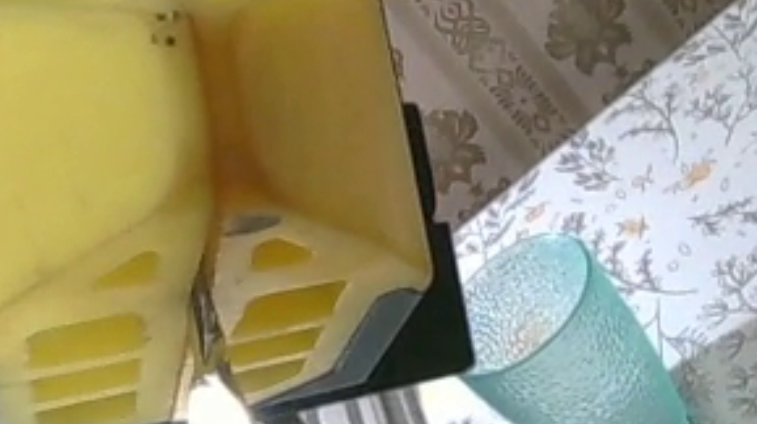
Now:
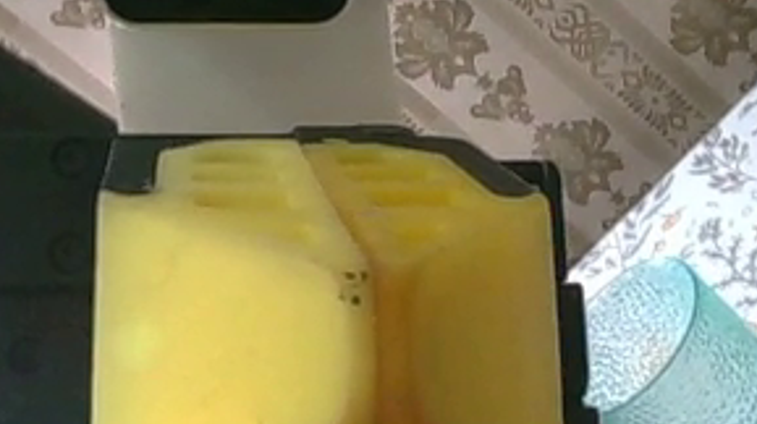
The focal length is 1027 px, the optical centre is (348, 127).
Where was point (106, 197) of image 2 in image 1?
moved
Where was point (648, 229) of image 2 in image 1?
[511, 219]
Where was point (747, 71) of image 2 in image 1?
[610, 84]
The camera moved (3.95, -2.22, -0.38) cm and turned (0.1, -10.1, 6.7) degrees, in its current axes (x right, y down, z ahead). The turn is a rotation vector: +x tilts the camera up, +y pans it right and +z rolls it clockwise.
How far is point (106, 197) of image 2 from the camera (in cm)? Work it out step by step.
In image 1: it moved, so can't triangulate
Depth by eye ≈ 11.0 cm
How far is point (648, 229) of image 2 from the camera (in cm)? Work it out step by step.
In image 1: (511, 219)
Lens distortion: small
Without the rotation = (511, 219) rotated by (-0.1, 10.1, -6.7) degrees = (714, 194)
Disparity in x = 714 - 648 = 66 px
Pixels from centre = 714 - 348 = 366 px
Depth = (focal length · move right - pixels from centre · move ahead) / disparity = (1027 · 3.95 - 366 · (-0.38)) / 66 = (4056.65 - (-139.08)) / 66 = 4195.73 / 66 = 63.6 cm
